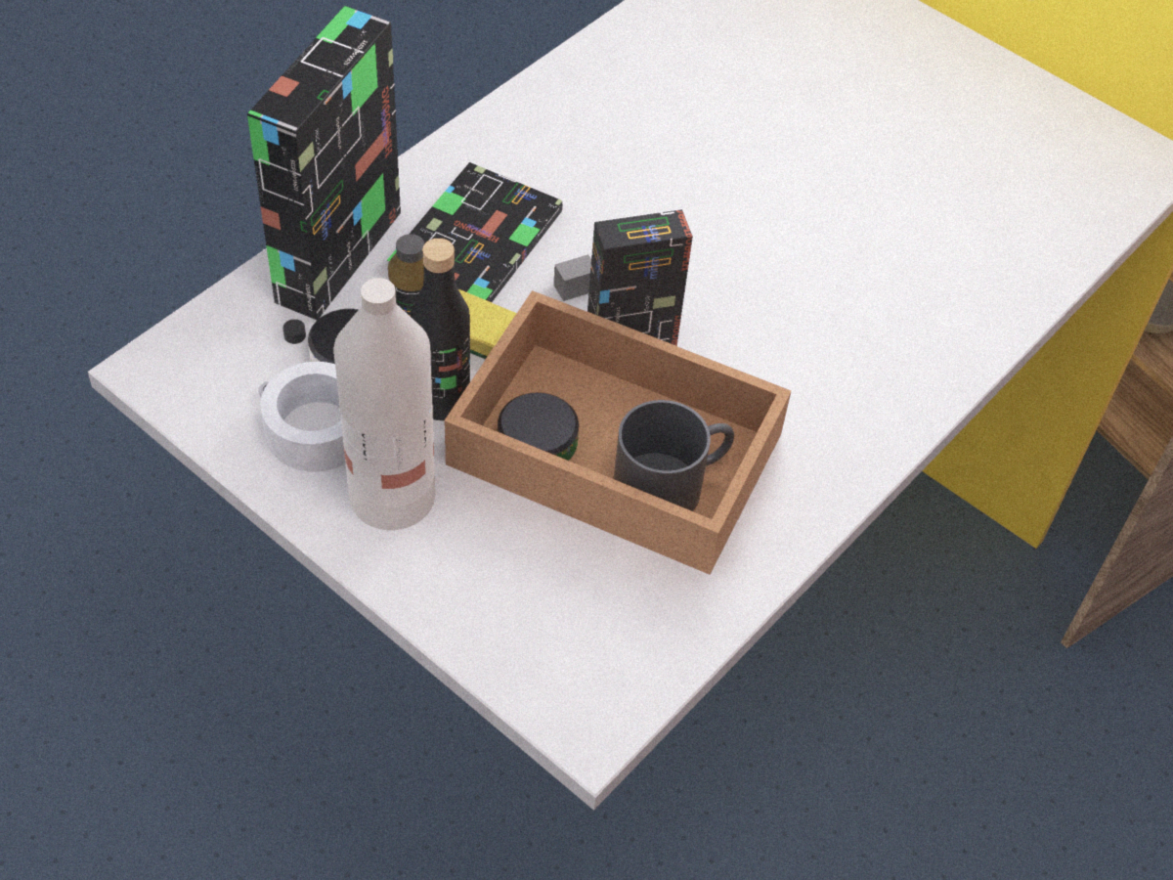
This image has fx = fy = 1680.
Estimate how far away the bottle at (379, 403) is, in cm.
157.0
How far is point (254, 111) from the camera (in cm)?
165.3
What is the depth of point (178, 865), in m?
2.370
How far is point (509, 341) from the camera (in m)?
1.760
